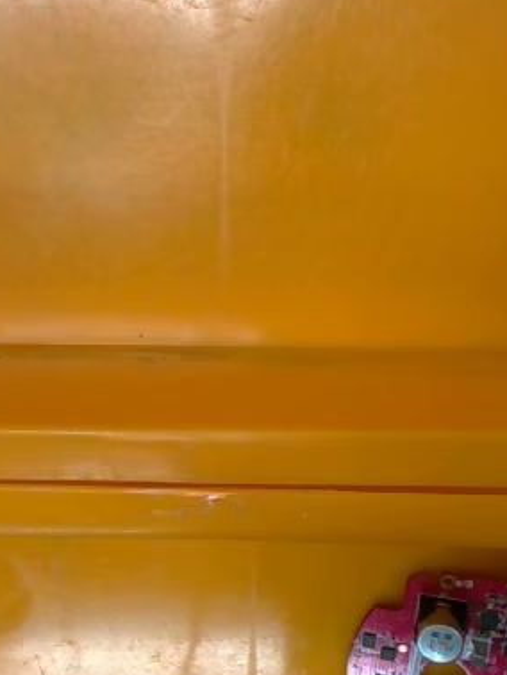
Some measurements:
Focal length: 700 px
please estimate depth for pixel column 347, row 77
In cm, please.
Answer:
approx. 21.5 cm
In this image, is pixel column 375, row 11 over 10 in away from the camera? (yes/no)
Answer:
no
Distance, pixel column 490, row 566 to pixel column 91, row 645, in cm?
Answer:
approx. 15.5 cm
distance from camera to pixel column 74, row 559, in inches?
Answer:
approx. 10.3 in
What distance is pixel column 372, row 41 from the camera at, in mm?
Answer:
approx. 212 mm
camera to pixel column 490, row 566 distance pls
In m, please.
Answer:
approx. 0.244 m
